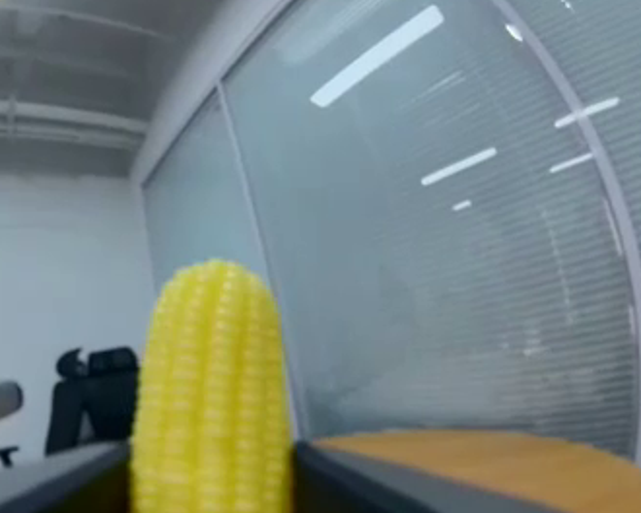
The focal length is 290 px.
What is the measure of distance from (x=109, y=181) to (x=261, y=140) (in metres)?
1.578

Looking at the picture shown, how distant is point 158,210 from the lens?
1781 mm

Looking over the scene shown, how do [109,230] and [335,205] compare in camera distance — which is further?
[109,230]

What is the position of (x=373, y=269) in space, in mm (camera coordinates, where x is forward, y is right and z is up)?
(930, 162, -37)

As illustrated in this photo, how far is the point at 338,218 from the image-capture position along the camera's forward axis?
100.2cm

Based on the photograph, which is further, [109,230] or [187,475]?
[109,230]

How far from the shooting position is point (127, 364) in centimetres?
151.8

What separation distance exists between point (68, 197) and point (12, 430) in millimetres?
1716

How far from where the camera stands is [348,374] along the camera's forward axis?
3.138 feet

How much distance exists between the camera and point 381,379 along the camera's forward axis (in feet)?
2.916

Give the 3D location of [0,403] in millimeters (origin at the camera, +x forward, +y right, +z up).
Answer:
(87, -180, -84)

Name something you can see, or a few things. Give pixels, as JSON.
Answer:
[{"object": "corn cob", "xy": [210, 496]}]

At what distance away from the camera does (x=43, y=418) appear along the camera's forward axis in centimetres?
104.1

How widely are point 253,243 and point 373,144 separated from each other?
0.612 metres

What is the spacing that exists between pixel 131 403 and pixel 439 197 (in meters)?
1.931

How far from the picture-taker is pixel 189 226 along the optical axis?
5.064 ft

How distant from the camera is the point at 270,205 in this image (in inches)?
46.47
